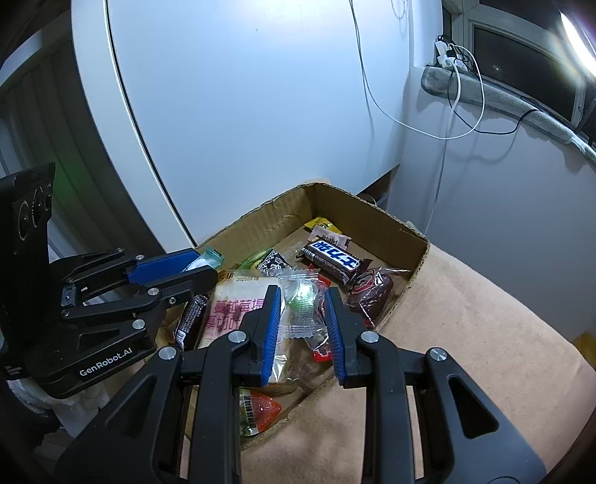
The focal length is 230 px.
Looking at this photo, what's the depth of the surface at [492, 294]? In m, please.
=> about 0.194m
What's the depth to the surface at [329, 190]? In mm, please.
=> about 259mm
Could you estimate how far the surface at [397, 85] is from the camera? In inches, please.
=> about 17.3in
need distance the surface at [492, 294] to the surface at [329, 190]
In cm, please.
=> about 23.9cm
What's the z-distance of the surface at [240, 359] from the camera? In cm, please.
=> about 6.5cm
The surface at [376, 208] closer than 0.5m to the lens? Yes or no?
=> yes
